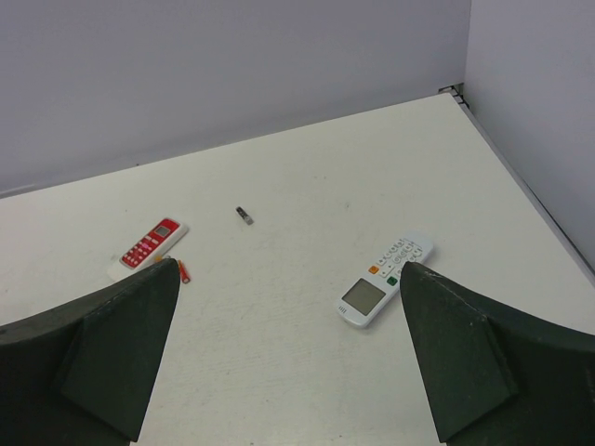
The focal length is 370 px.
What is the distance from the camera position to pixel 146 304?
11.6 cm

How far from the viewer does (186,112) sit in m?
0.730

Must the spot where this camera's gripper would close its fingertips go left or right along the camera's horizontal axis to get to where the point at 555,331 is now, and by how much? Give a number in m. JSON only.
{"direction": "right", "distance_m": 0.059}

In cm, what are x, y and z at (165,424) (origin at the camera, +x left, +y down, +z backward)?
(13.8, 21.6, -38.7)

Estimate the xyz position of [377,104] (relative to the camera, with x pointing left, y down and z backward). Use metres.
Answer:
(-0.167, -0.238, -0.739)

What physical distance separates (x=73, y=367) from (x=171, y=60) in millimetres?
679

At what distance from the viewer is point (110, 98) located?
699mm

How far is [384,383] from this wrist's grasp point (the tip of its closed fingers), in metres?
0.273

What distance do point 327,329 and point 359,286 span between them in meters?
0.061

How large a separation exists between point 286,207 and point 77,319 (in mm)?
494

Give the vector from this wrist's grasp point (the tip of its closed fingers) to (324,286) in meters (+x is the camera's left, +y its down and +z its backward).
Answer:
(-0.040, 0.062, -0.309)

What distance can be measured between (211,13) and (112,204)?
38.6 centimetres

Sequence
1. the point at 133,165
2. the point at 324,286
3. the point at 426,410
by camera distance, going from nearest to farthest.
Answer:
the point at 426,410, the point at 324,286, the point at 133,165

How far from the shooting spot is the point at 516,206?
471 millimetres

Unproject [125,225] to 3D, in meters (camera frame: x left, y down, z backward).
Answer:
(0.298, 0.006, -0.640)

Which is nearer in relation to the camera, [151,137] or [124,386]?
[124,386]

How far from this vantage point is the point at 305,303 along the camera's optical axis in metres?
0.448

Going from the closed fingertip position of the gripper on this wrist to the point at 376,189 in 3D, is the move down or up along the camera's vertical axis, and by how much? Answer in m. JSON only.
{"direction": "up", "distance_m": 0.068}

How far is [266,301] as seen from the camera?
1.522 ft

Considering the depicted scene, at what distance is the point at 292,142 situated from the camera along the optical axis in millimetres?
694

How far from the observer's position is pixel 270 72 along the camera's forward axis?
2.229 ft

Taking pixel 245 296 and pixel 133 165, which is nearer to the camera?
pixel 245 296

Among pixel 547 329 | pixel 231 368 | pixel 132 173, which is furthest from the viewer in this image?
pixel 132 173

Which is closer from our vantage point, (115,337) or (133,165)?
(115,337)

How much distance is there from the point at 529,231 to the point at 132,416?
0.473 m

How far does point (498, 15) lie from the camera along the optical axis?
0.530 metres

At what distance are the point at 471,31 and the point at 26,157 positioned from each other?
3.054 ft
